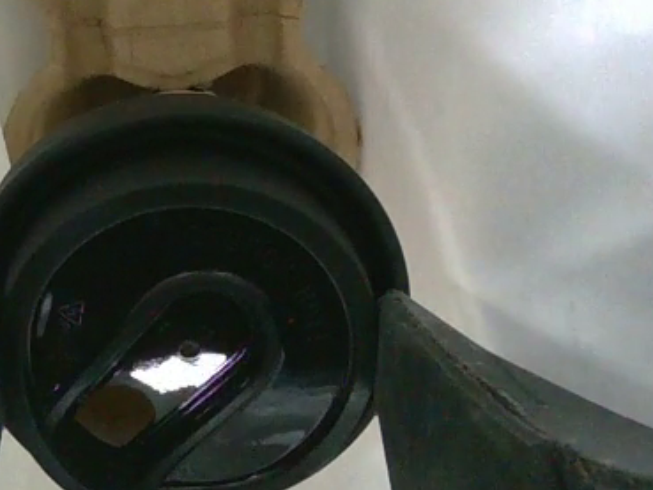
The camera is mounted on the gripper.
* **depth offset the spot at (298, 404) relative to the spot at (22, 275) (centimetres):** 2.2
* **depth reading for the spot at (11, 176) (centimetres):** 13.6
* **the spot at (356, 358) observed depth (centimetres):** 14.8
* **estimated 3D distance, the spot at (11, 176) to the spot at (227, 450) (centimetres):** 6.7
* **estimated 3D distance, the spot at (298, 404) to the spot at (22, 275) (centimetres):** 5.8
* **the spot at (342, 222) depth from viewpoint (centimetres):** 14.8
* **sensor-to-spot at (64, 188) distance (centimetres):** 13.3
* **the spot at (227, 450) depth estimate (centimetres):** 14.9
